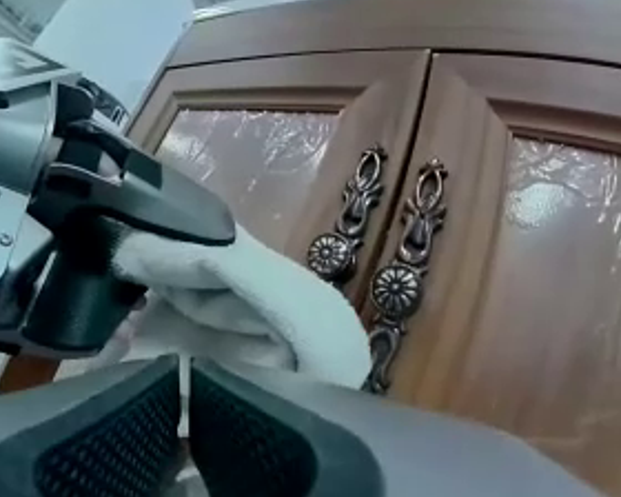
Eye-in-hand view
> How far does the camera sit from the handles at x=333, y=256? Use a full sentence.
The range from the camera to the handles at x=333, y=256 is 6.6 inches.
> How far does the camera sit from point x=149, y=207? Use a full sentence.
The range from the camera to point x=149, y=207 is 5.3 inches.
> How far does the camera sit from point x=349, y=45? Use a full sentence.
The range from the camera to point x=349, y=45 is 9.0 inches.
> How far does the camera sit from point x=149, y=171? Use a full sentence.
The range from the camera to point x=149, y=171 is 5.5 inches.
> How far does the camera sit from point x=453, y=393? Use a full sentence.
The range from the camera to point x=453, y=393 is 6.1 inches.
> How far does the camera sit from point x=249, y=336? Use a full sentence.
The range from the camera to point x=249, y=336 is 5.8 inches.
